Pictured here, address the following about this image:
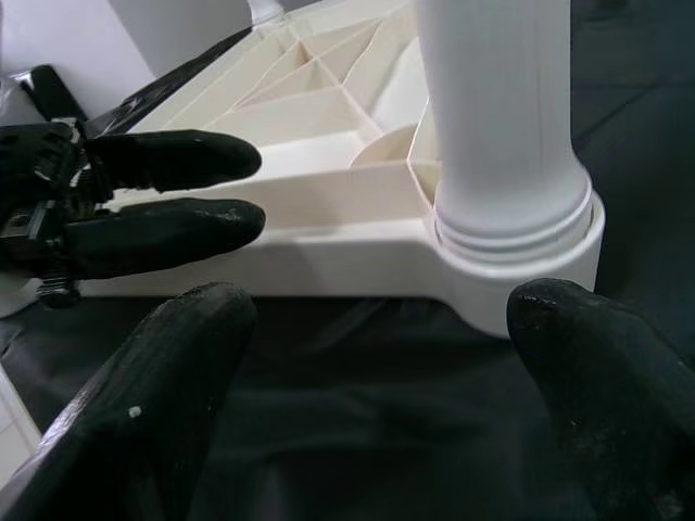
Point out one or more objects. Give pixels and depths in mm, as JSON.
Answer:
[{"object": "socket", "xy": [510, 233], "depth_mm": 124}]

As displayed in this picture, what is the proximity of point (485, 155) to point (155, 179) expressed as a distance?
0.149 meters

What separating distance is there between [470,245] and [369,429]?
68 millimetres

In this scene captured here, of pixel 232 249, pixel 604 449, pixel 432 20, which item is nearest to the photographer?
pixel 604 449

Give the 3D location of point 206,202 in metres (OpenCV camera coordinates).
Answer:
(-0.048, -0.019, 0.151)

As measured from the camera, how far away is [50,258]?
14.2 cm

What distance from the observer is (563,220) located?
4.80 inches

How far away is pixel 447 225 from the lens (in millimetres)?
138

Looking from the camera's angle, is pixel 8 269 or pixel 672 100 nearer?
pixel 8 269

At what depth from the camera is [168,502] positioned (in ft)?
0.206

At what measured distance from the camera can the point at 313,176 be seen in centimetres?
18.1

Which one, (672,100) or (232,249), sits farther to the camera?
(672,100)

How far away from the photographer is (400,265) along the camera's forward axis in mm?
163

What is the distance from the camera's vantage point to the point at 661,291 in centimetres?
14.4

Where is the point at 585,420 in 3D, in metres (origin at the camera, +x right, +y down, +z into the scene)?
(0.040, 0.027, 0.073)

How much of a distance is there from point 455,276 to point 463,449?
0.170ft

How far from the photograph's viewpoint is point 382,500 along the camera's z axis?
0.413ft
